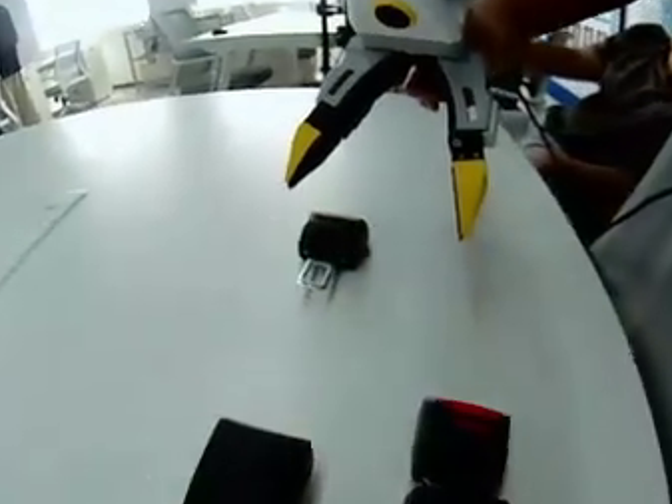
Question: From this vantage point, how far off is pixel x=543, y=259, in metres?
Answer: roughly 0.357 m

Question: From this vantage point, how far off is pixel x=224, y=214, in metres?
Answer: roughly 0.394 m

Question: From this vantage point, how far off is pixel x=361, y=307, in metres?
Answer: roughly 0.294 m

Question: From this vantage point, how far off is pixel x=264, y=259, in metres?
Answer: roughly 0.336 m

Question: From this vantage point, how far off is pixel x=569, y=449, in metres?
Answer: roughly 0.208 m

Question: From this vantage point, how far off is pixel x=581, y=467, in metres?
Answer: roughly 0.199 m

